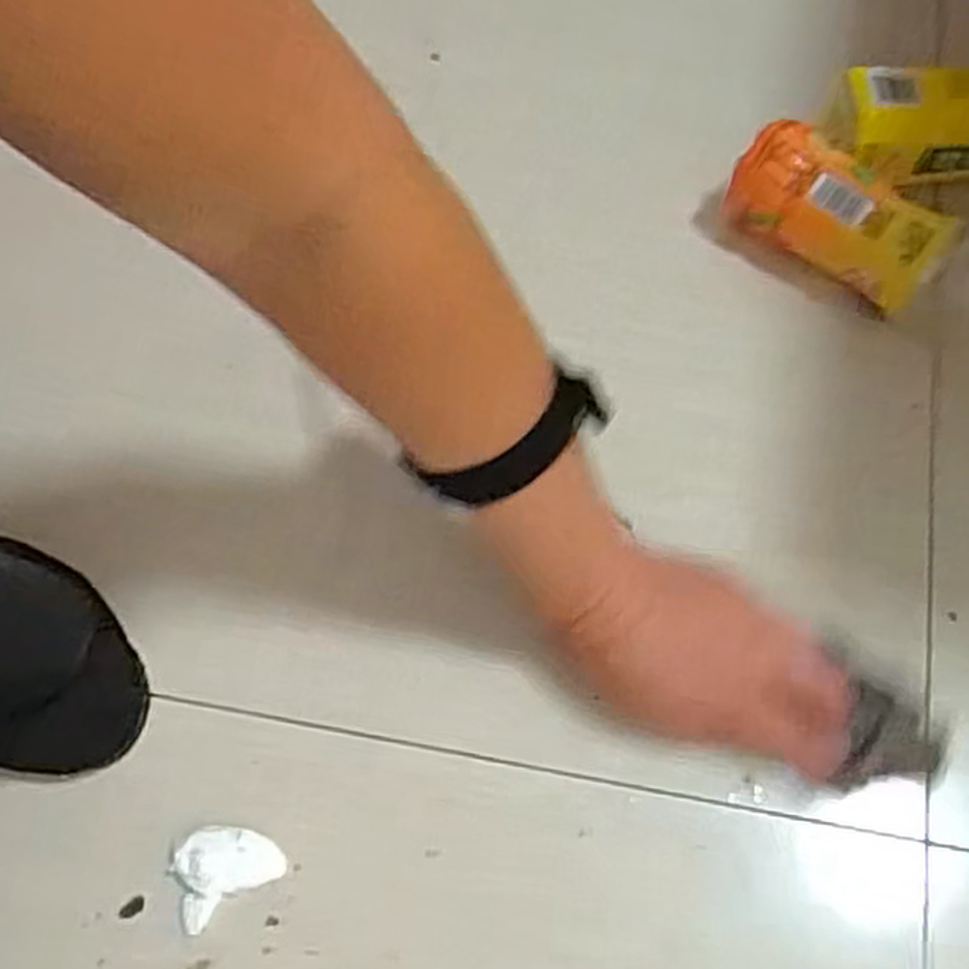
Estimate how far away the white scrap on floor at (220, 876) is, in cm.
42.8
